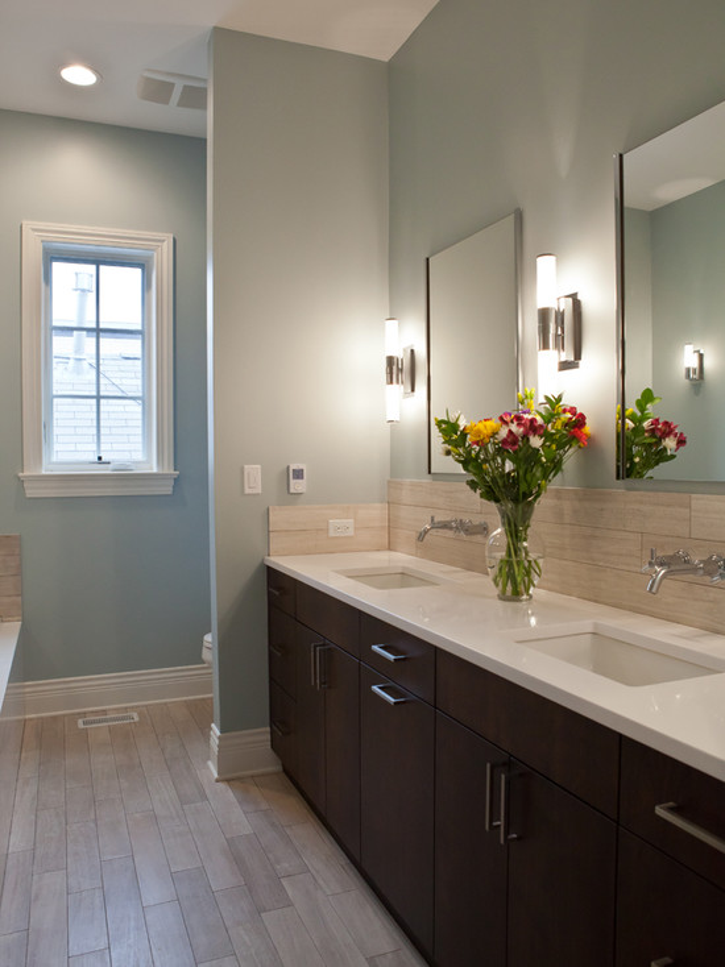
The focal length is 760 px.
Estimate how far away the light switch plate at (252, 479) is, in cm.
296.9
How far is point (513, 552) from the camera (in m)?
2.021
